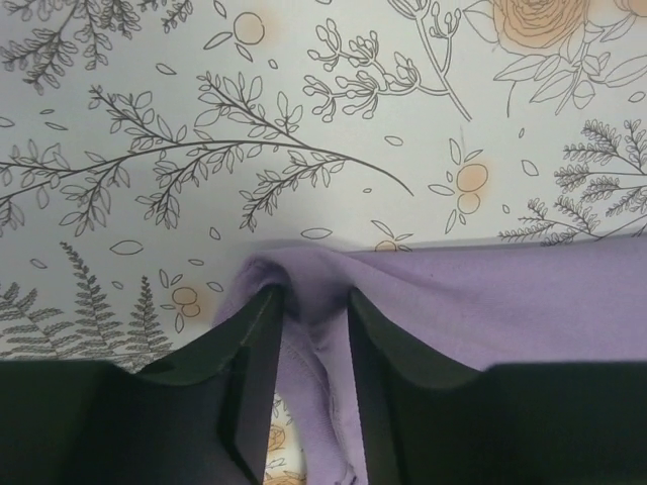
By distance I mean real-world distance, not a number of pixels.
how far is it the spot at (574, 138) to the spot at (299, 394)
Best guess: 0.152 metres.
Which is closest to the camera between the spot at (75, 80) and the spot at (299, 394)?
The spot at (75, 80) is closer.
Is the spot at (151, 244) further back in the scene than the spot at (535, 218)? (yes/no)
no
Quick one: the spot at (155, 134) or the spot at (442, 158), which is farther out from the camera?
The spot at (442, 158) is further.
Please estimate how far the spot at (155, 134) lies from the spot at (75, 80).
About 0.026 metres, straight-line.
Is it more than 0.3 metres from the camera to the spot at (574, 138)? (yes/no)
no
